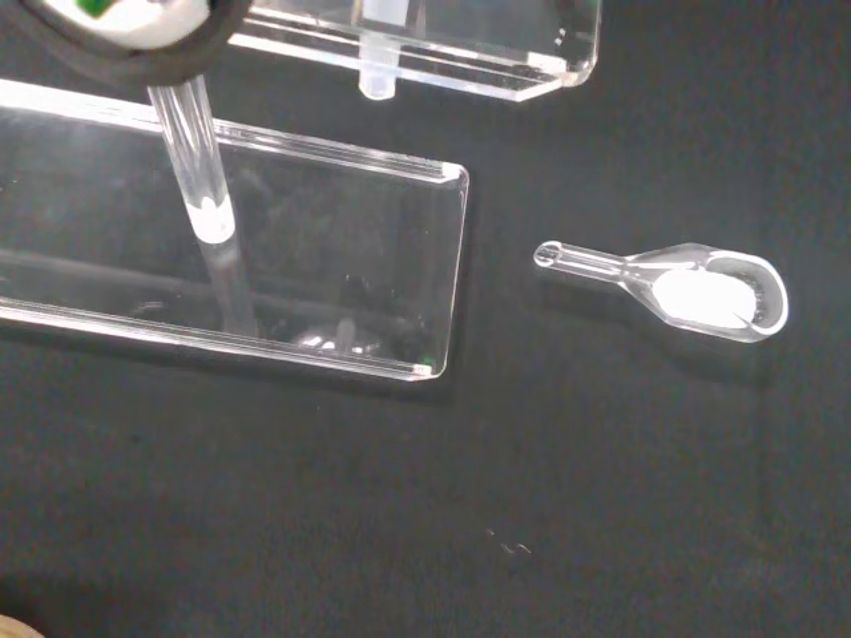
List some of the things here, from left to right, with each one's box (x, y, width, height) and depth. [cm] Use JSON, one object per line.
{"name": "clear plastic tray", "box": [0, 80, 468, 300], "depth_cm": 33.3}
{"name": "translucent plastic tube", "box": [149, 76, 86, 167], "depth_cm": 23.9}
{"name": "clear plastic tray", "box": [231, 0, 370, 101], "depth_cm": 15.3}
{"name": "clear plastic scoop", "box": [535, 241, 254, 102], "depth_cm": 34.2}

